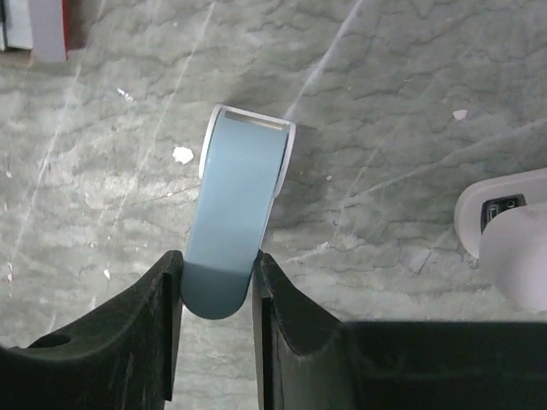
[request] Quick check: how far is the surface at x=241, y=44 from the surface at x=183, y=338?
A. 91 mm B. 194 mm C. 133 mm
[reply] C. 133 mm
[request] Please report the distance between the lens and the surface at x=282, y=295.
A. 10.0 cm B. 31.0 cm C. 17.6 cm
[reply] A. 10.0 cm
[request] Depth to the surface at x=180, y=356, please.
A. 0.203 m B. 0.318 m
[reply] A. 0.203 m
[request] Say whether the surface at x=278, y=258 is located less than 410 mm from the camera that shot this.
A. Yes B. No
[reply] A. Yes
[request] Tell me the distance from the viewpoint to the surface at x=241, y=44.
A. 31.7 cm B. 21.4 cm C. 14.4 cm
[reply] C. 14.4 cm
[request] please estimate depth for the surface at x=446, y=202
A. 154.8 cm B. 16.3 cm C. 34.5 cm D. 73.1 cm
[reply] B. 16.3 cm
